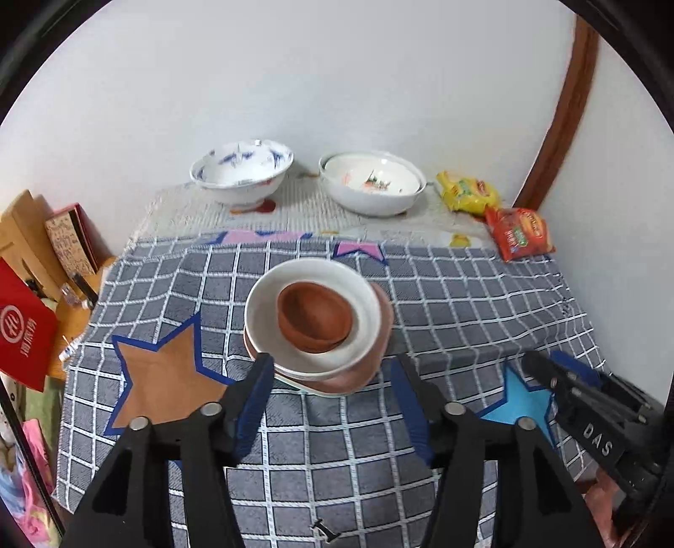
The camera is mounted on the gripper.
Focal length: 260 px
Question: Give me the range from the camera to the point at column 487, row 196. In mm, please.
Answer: 488 millimetres

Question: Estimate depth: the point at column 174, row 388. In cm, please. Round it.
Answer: 22 centimetres

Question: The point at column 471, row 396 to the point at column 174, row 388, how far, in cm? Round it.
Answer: 34 centimetres

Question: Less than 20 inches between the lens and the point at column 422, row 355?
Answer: Yes

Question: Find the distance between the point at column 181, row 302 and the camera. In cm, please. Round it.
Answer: 28 centimetres

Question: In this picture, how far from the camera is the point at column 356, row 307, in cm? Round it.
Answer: 26 centimetres

